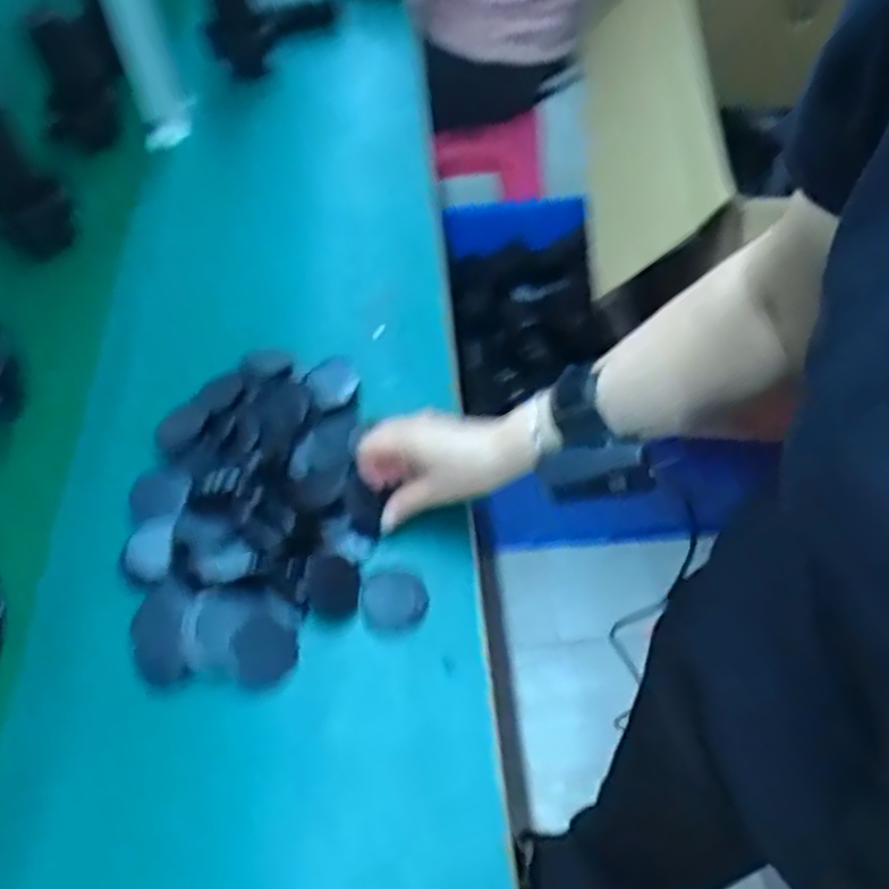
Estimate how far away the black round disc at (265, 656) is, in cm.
57.4
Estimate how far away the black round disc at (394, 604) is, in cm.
59.3
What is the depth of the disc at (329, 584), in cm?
58.7
